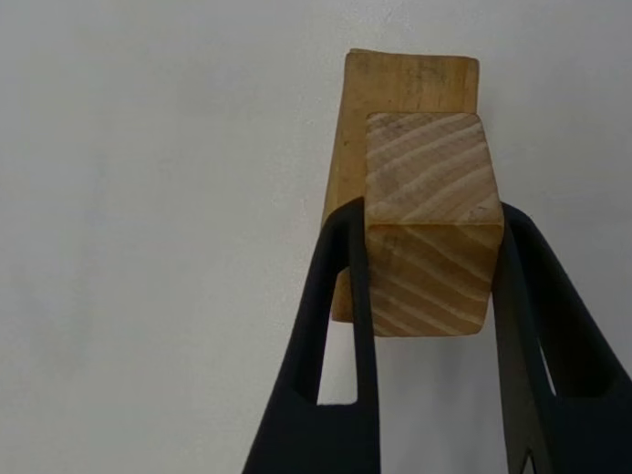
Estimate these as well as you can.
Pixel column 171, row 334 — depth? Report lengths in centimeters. 18.1
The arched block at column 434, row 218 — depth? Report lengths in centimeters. 10.3
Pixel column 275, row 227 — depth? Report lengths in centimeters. 17.4
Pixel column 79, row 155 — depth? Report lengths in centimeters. 18.4
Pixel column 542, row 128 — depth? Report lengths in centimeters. 15.9
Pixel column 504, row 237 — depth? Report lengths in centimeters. 10.1
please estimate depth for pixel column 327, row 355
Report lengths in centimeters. 17.2
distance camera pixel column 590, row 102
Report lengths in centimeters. 15.6
